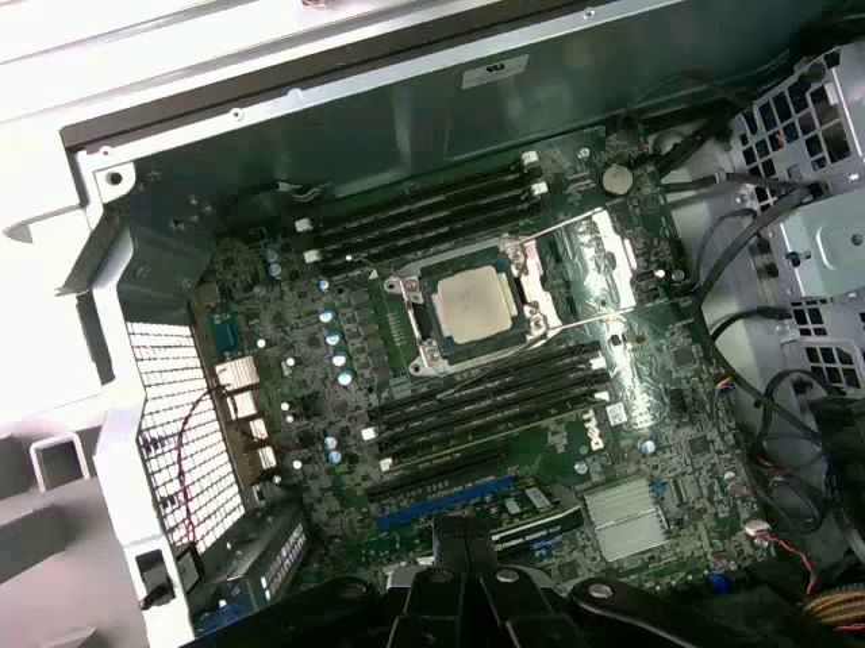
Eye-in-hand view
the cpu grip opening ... 0.05 m
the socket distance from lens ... 0.36 m
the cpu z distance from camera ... 0.36 m
